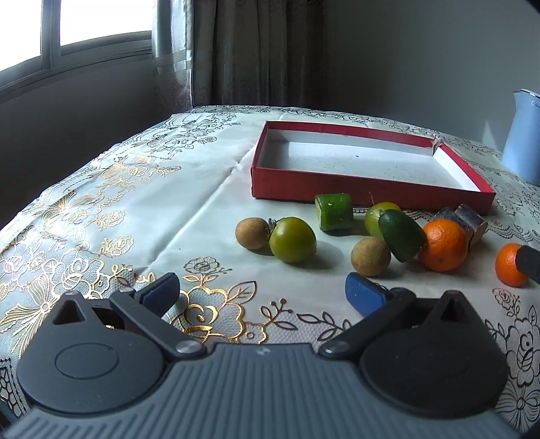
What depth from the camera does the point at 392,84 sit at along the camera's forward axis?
101.3cm

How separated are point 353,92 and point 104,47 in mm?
1166

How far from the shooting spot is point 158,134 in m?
0.475

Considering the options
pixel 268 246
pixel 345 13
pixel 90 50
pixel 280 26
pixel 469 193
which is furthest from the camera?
pixel 345 13

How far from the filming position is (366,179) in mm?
224

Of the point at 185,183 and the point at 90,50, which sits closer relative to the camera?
the point at 185,183

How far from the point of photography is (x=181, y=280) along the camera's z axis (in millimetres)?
163

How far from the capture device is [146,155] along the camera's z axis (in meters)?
0.365

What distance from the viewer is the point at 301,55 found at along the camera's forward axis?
1056mm

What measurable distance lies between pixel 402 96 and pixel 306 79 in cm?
50.4

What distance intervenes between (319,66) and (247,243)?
1.328m

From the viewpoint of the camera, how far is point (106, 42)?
56.0cm

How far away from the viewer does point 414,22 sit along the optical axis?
775 millimetres

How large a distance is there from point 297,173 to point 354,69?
47.50 inches

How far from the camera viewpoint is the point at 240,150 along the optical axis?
370 mm

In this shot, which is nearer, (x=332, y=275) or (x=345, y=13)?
(x=332, y=275)

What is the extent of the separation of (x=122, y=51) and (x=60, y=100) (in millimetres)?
260

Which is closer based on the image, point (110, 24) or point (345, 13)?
point (110, 24)

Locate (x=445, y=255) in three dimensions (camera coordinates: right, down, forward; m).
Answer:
(0.135, 0.031, 0.149)

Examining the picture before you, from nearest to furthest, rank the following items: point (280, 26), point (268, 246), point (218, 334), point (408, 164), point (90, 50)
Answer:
point (218, 334), point (268, 246), point (408, 164), point (90, 50), point (280, 26)

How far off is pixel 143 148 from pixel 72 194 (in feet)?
0.544

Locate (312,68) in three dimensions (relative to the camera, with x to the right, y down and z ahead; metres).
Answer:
(0.260, -0.774, 1.167)

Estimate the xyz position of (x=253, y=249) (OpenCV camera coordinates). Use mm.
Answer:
(-7, 27, 193)
